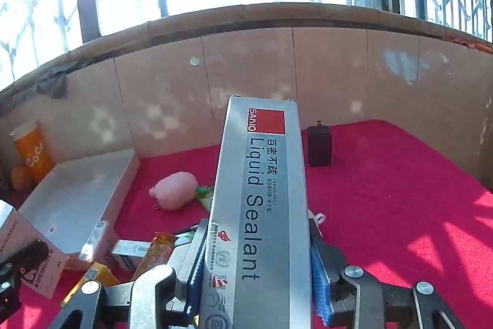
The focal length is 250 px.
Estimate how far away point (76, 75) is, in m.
0.421
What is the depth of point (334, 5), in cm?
49.7
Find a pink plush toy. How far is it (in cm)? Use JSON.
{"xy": [173, 191], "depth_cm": 35.9}
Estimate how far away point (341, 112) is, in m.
0.587
